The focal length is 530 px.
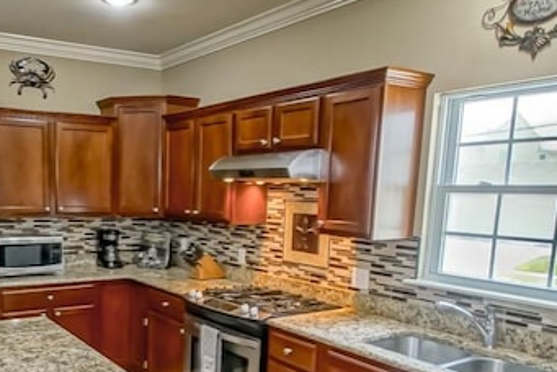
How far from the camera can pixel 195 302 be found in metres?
3.30

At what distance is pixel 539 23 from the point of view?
2.56 meters

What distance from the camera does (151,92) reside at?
5.00 meters

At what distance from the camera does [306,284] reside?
3.51 meters

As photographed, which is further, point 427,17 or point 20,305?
point 20,305

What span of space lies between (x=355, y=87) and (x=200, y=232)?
6.99 feet

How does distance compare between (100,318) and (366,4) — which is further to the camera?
(100,318)

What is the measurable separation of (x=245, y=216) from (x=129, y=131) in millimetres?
1327

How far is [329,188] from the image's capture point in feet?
9.93

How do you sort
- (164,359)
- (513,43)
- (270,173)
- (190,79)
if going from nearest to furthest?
(513,43) → (270,173) → (164,359) → (190,79)

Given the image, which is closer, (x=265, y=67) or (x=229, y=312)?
(x=229, y=312)

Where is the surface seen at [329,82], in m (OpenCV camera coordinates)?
(0.26, -0.55, 3.02)

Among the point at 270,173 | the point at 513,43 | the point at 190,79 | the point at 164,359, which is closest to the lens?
the point at 513,43

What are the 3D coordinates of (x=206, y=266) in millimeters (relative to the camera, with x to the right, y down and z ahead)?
(-571, 640, 4098)

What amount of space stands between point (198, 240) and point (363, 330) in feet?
7.03

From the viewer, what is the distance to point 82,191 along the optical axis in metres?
4.24

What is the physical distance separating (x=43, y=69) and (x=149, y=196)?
55.3 inches

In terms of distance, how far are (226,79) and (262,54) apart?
0.45 m

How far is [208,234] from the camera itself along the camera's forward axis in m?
4.42

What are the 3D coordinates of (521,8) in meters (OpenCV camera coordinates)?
(1.05, -0.76, 2.62)

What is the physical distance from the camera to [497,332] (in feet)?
8.42

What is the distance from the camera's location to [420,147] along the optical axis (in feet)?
9.70

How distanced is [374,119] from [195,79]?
2262 mm
